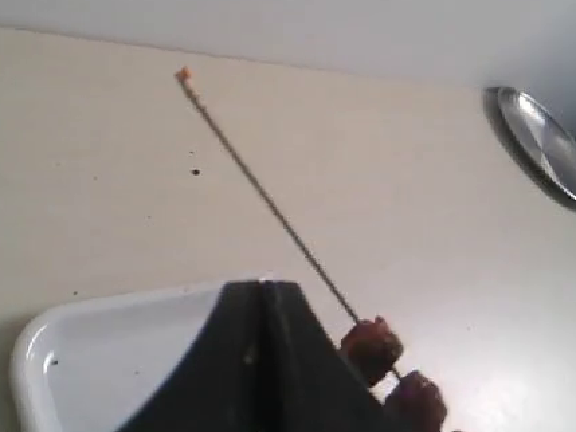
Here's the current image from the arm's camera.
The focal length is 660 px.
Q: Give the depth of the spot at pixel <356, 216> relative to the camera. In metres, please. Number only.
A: 0.527
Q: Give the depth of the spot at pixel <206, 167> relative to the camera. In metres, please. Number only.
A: 0.439
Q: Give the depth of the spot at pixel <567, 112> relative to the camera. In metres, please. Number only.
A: 1.237
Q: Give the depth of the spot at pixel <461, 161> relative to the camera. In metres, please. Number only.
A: 0.721
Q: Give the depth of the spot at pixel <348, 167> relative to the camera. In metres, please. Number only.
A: 0.561
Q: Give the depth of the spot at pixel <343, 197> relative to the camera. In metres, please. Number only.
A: 0.529
